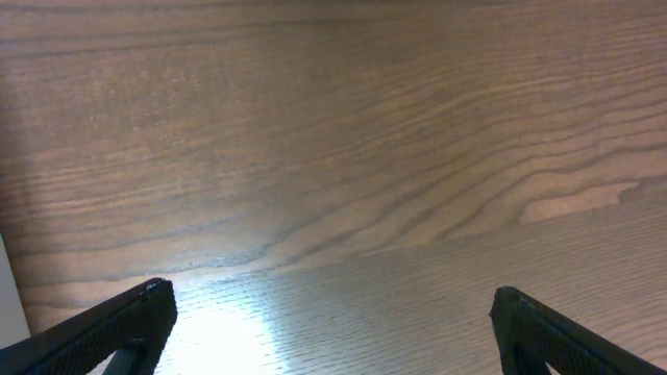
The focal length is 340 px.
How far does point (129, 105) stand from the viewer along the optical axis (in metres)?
0.257

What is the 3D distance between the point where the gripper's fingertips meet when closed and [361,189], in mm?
192

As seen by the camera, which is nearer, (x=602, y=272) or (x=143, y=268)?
(x=143, y=268)

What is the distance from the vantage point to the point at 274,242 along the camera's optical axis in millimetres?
277

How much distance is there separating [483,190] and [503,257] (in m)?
0.065

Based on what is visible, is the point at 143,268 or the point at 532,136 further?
the point at 532,136

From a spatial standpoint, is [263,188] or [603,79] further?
[603,79]

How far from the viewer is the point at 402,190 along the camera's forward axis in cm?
28.7

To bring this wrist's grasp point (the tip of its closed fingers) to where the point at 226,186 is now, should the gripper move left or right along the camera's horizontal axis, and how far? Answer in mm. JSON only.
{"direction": "left", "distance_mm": 83}

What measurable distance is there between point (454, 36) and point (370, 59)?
2.97 inches

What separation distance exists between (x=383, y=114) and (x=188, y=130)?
156mm

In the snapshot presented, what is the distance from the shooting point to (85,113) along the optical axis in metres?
0.254

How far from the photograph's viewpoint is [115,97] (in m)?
0.256

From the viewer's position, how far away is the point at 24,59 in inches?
9.71

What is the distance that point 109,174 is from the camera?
259 millimetres

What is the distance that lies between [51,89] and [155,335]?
25.5 cm

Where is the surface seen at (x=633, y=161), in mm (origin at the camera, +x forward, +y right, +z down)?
(310, 280, -22)

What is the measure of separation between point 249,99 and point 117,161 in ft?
0.370

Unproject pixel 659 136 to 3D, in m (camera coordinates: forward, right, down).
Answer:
(0.311, 0.304, -0.046)

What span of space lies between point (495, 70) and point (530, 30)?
4.7 centimetres

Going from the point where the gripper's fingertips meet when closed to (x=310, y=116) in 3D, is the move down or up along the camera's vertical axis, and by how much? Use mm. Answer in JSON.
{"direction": "up", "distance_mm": 91}

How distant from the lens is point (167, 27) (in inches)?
10.08

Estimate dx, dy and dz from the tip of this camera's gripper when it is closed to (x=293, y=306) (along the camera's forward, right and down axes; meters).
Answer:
(0.188, -0.031, 0.066)

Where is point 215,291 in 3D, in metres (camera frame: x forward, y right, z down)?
(0.275, -0.094, 0.086)

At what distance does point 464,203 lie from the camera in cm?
29.4
